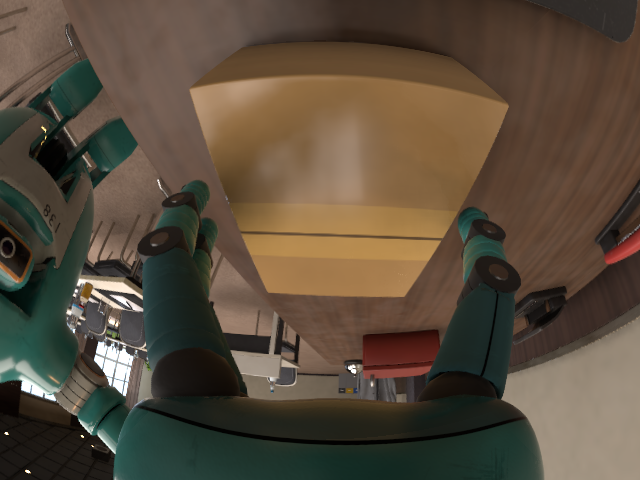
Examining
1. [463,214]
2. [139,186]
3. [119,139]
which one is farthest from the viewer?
[139,186]

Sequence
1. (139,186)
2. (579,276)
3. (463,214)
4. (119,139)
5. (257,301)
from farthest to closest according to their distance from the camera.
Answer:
1. (257,301)
2. (139,186)
3. (119,139)
4. (579,276)
5. (463,214)

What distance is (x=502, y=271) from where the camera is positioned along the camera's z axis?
0.242 ft

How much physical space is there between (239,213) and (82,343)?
10318mm

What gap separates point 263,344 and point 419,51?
7.492 feet

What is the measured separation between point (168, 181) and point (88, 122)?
5.217ft

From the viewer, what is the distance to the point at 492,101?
0.205 ft

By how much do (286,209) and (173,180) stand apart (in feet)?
0.42

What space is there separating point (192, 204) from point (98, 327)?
266.0 centimetres

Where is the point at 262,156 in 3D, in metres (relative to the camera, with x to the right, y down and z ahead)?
(-0.022, -0.031, 0.090)

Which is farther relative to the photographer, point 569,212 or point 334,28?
point 569,212

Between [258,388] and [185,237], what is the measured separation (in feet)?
41.50

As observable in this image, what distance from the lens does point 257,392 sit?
10150mm

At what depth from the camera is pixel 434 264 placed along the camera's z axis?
0.27m

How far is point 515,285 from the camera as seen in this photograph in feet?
0.22

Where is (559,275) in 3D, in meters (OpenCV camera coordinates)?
(0.399, 0.059, 0.286)

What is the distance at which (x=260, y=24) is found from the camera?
0.09 m

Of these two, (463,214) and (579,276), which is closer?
(463,214)

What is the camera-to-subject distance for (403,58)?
0.08 metres

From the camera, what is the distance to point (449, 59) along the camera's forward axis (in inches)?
3.58

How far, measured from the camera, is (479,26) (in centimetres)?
7.7

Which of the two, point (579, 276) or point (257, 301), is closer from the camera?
point (579, 276)

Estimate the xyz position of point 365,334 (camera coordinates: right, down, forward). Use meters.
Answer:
(0.098, 0.203, 0.515)
